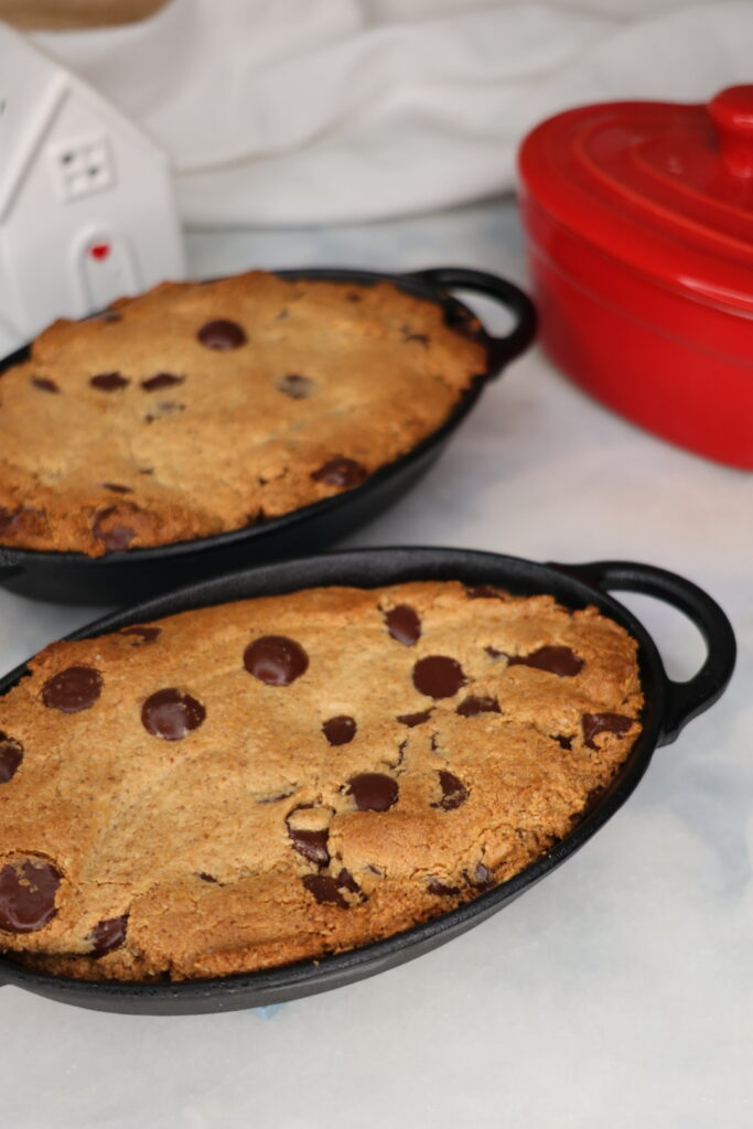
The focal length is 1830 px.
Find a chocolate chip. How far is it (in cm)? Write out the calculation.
Pixel: (551, 660)
Edge pixels: (509, 658), (582, 664)
Span in the image = √((582 − 509)² + (664 − 658)²) = 73 px
True span ≈ 1.6 cm
Distance from the camera = focal length × true span / span in the image = 1830 × 1.6 / 73 = 40.1 cm
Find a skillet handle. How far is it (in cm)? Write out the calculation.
Pixel: (696, 613)
Edge pixels: (627, 561), (716, 699)
Span in the image = √((716 − 627)² + (699 − 561)²) = 164 px
True span ≈ 3.6 cm
Distance from the camera = focal length × true span / span in the image = 1830 × 3.6 / 164 = 40.2 cm
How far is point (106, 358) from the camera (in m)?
0.49
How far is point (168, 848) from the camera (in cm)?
37.0
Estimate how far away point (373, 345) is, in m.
0.50
